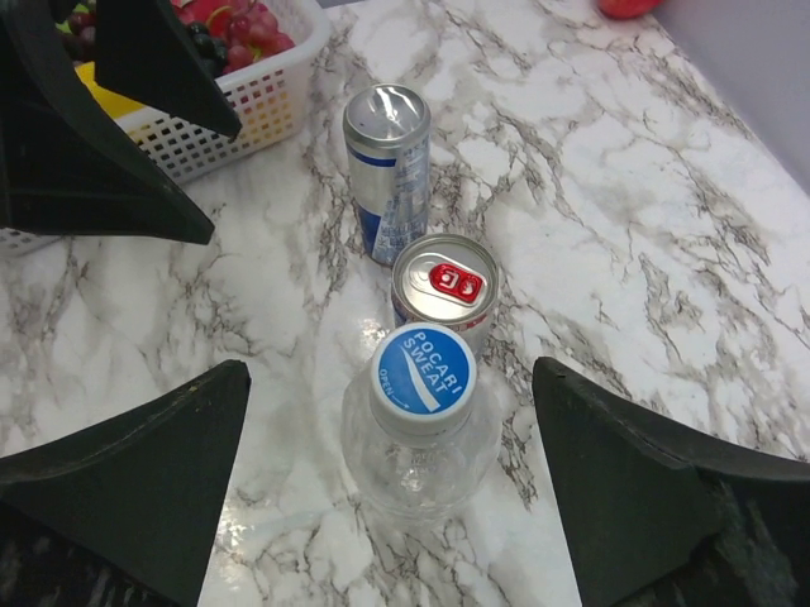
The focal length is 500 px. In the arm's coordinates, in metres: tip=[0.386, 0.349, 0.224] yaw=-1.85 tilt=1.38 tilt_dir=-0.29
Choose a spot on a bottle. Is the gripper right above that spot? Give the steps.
Bottle: pixel (418, 471)
Going straight down, the gripper lands at: (388, 371)
Gap right in the image ≈ 0.011 m
Gap up in the image ≈ -0.023 m
Image right, in the arm's axes = (cos(yaw), sin(yaw)) = (cos(-1.85), sin(-1.85)) = (-0.276, -0.961)
Image up, in the arm's axes = (-sin(yaw), cos(yaw)) = (0.961, -0.276)
Move = gap right × image right + gap up × image up = 0.011 × (-0.276, -0.961) + (-0.023) × (0.961, -0.276) = (-0.025, -0.004) m
New position = tip + move = (0.386, 0.349) + (-0.025, -0.004) = (0.361, 0.345) m
Length of the move = √((-0.025)² + (-0.004)²) = 0.025 m
Lined up (within 0.02 m)? 0.025 ≥ 0.02, so no
